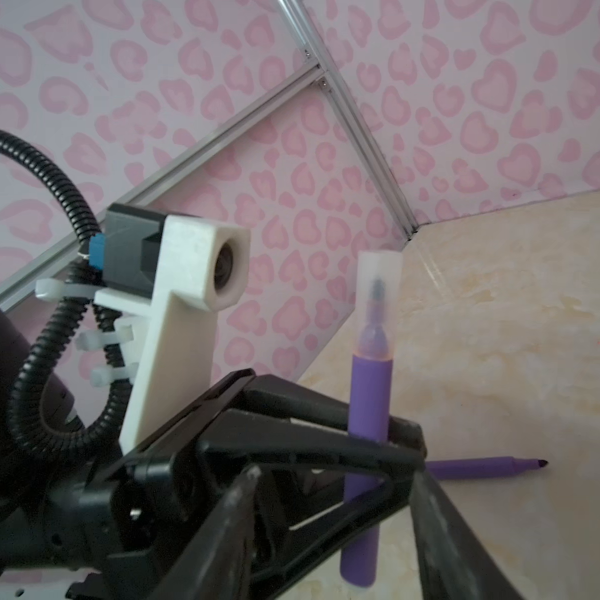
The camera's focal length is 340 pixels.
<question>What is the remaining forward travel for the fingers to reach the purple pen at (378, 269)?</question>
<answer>49 mm</answer>
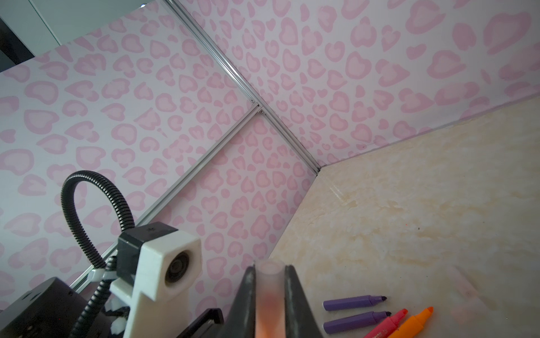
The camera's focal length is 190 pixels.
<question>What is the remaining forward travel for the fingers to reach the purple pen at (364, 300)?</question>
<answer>128 mm</answer>
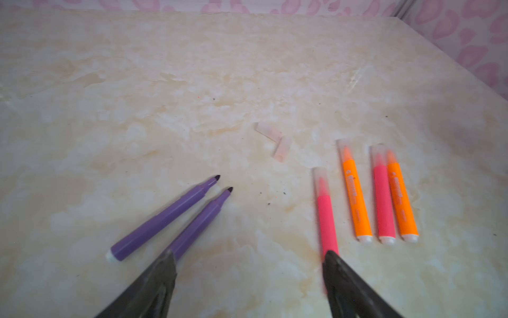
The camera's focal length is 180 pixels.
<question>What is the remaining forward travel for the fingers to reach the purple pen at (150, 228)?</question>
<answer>65 mm</answer>
